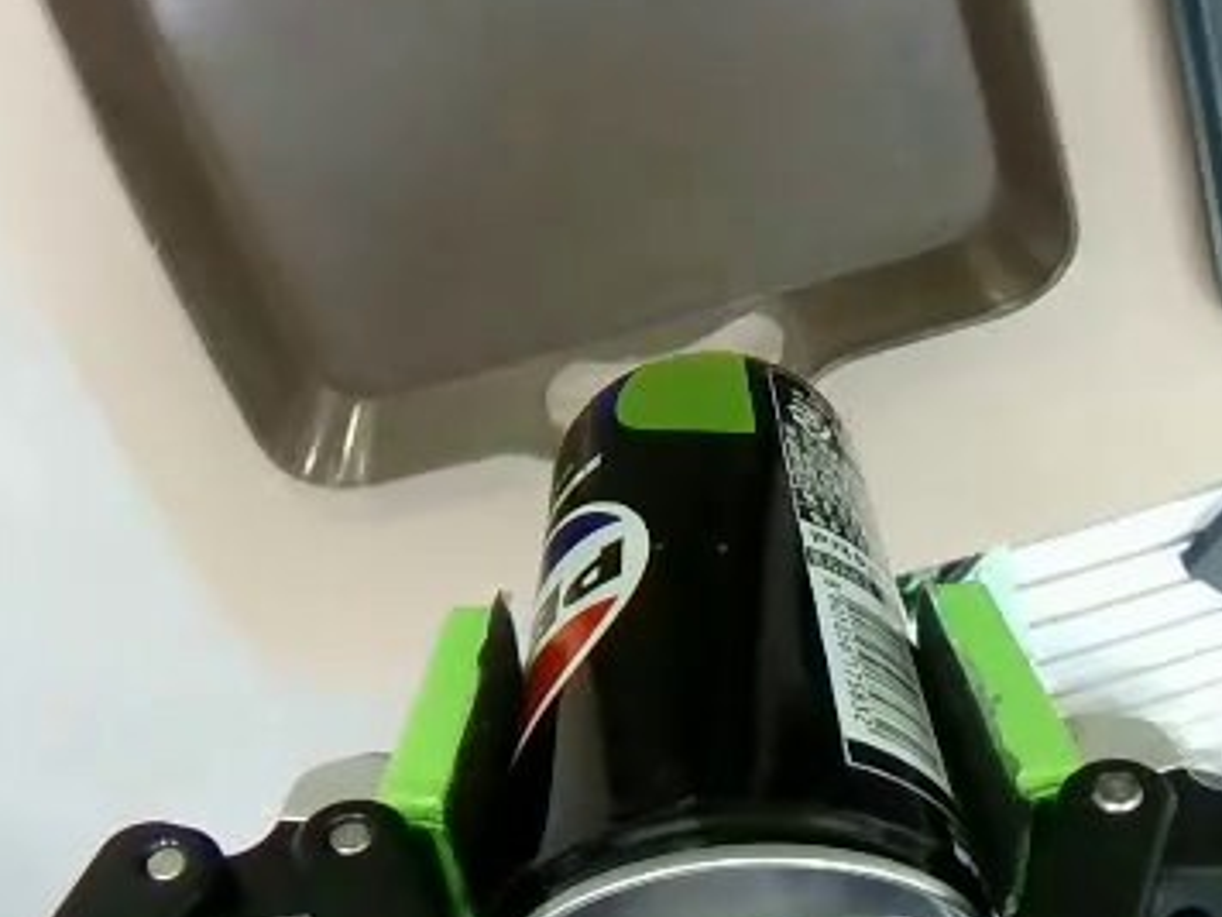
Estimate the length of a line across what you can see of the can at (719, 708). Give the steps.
Real size ≈ 4.2 cm
Edge pixels: (518, 719), (919, 698)
Size in the image = √((919 − 518)² + (719 − 698)²) = 402 px
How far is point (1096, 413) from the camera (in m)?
0.438
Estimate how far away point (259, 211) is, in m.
0.399
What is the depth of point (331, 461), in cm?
42.6
